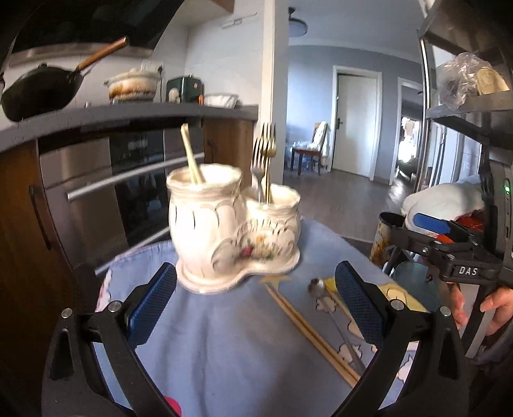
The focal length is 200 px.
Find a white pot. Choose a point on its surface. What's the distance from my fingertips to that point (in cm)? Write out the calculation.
Where the fingertips would meet: pixel (253, 261), depth ≈ 13.1 cm
White pot: pixel (225, 236), depth ≈ 20.3 cm
Ahead = object depth - fingertip depth = 20.3 - 13.1 = 7.2 cm
Right of the fingertips ≈ -3.0 cm
Down from the fingertips ≈ -0.7 cm
Distance = √(ahead² + right² + down²) = √(7.2² + (-3.0)² + (-0.7)²) = 7.8 cm
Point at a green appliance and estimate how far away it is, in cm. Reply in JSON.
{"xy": [189, 87], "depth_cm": 97.0}
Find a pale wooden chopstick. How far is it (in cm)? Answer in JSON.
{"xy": [326, 351], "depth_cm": 16.5}
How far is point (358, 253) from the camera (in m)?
0.33
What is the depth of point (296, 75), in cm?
300.7
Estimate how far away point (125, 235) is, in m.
0.49
